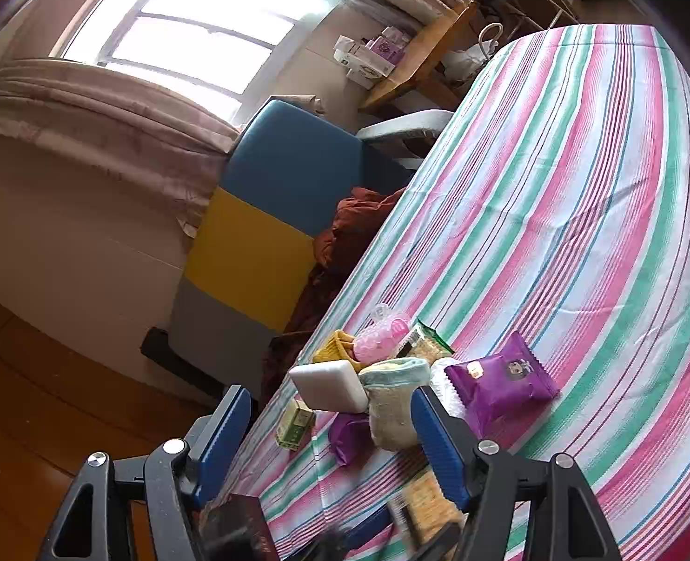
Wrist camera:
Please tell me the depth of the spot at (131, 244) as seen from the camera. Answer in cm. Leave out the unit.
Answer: 107.9
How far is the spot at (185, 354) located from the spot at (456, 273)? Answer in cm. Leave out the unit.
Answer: 121.6
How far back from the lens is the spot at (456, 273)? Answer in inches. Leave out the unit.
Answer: 10.9
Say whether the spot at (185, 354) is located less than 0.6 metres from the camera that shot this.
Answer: No.
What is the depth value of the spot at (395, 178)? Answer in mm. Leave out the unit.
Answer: 927
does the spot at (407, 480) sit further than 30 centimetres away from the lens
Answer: No.
